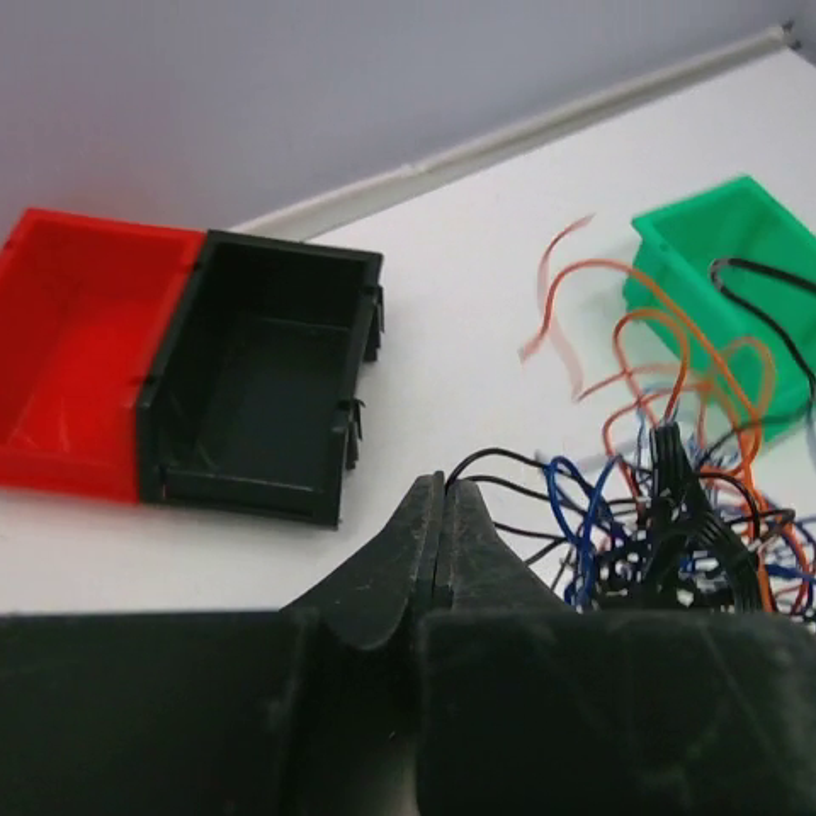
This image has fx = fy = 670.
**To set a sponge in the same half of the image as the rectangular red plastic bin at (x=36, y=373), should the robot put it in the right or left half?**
left

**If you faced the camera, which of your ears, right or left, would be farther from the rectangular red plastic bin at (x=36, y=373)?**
left

